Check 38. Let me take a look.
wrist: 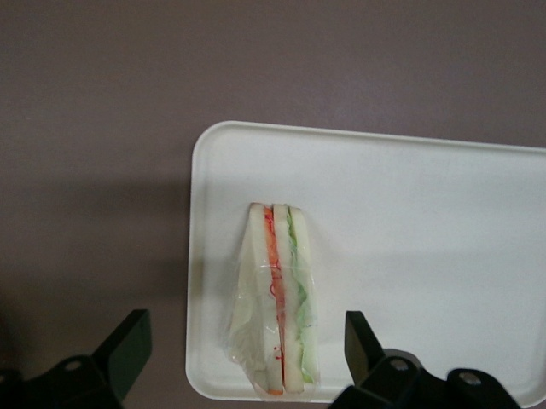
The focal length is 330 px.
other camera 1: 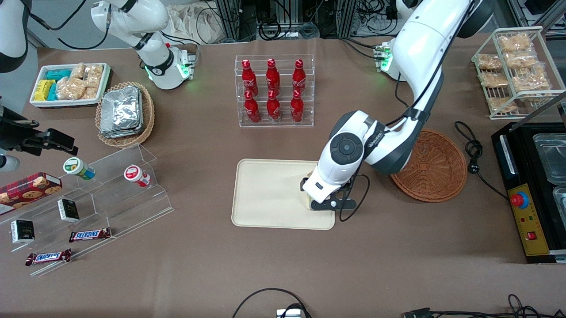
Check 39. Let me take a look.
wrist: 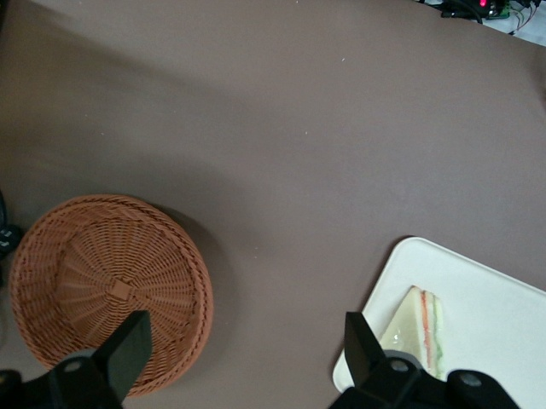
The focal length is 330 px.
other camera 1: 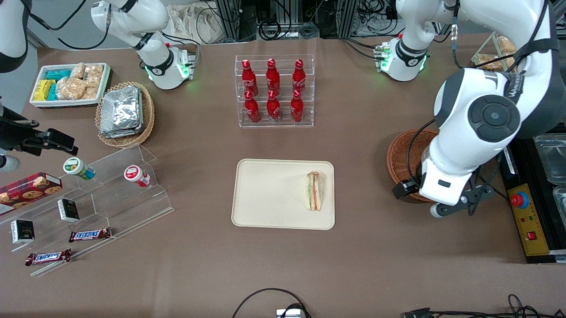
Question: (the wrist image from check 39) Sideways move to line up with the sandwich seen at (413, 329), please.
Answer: Estimate: 203 millimetres right.

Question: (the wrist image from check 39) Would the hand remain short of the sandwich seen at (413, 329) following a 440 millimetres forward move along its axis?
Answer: no

